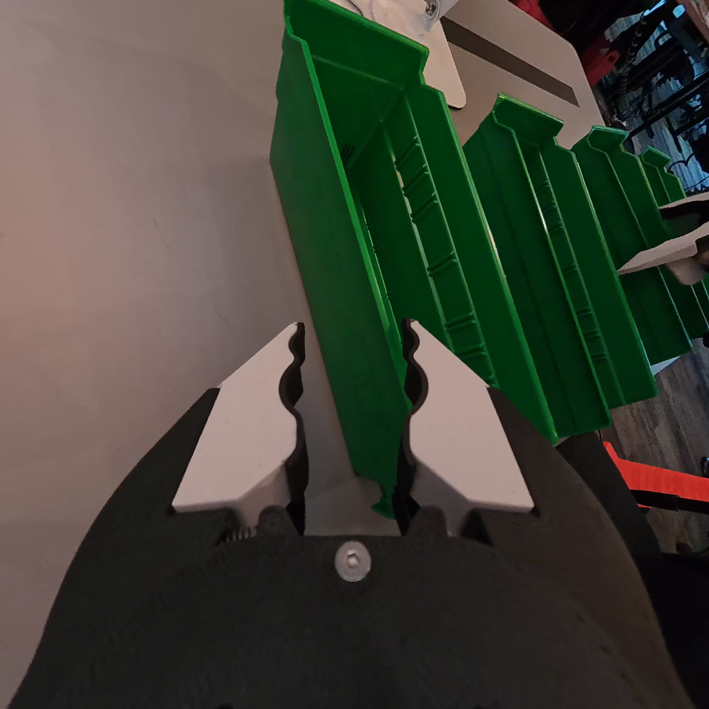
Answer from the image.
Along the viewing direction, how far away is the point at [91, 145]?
18.8 cm
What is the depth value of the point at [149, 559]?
5.3 cm
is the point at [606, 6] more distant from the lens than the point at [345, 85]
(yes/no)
yes
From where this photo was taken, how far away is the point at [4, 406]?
14.6 cm
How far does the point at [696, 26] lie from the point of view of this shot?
213.0 cm
